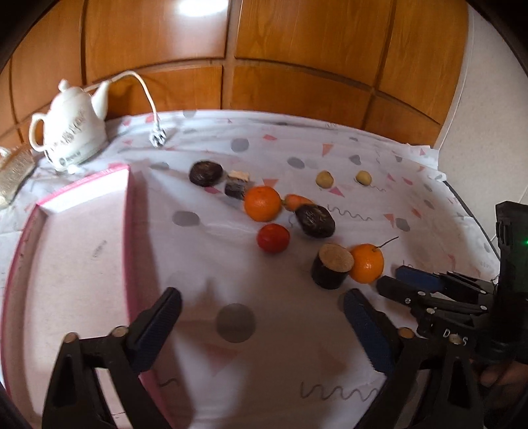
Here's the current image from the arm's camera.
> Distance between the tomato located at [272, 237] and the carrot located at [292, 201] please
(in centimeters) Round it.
7 cm.
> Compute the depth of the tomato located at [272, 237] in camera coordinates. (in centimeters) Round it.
18 cm.
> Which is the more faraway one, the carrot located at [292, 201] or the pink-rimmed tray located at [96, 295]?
The carrot.
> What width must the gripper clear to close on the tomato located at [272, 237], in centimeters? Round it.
3 cm.
